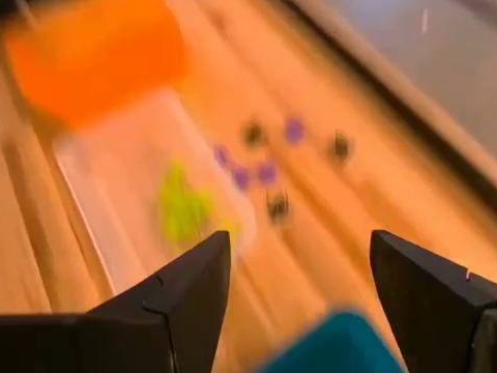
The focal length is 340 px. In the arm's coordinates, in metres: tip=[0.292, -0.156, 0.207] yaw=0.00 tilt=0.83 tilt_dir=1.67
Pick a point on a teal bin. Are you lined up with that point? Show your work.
Teal bin: pixel (342, 348)
Spot straight below the gripper: (310, 316)
Offset right in the image ≈ 0.026 m
Offset up in the image ≈ -0.026 m
Image right, in the arm's axes = (cos(yaw), sin(yaw)) = (cos(0.00), sin(0.00)) = (1.000, 0.000)
Image up, in the arm's axes = (-sin(yaw), cos(yaw)) = (0.000, 1.000)
Move = offset right * image right + offset up * image up = 0.026 * (1.000, 0.000) + (-0.026) * (0.000, 1.000) = (0.026, -0.026) m
Target = tip + move = (0.292, -0.156) + (0.026, -0.026) = (0.318, -0.182) m
Distance to move = sqrt(0.026^2 + (-0.026)^2) = 0.037 m
Lined up (within 0.02 m)? 0.037 >= 0.02, so no
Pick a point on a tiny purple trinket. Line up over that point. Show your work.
Tiny purple trinket: pixel (293, 134)
Spot straight below the gripper: (310, 316)
Offset right in the image ≈ -0.011 m
Offset up in the image ≈ 0.193 m
Image right, in the arm's axes = (cos(yaw), sin(yaw)) = (cos(0.00), sin(0.00)) = (1.000, 0.000)
Image up, in the arm's axes = (-sin(yaw), cos(yaw)) = (0.000, 1.000)
Move = offset right * image right + offset up * image up = -0.011 * (1.000, 0.000) + 0.193 * (0.000, 1.000) = (-0.011, 0.193) m
Target = tip + move = (0.292, -0.156) + (-0.011, 0.193) = (0.281, 0.037) m
Distance to move = sqrt((-0.011)^2 + 0.193^2) = 0.193 m
Lined up before moving (within 0.02 m)? 0.193 >= 0.02, so no
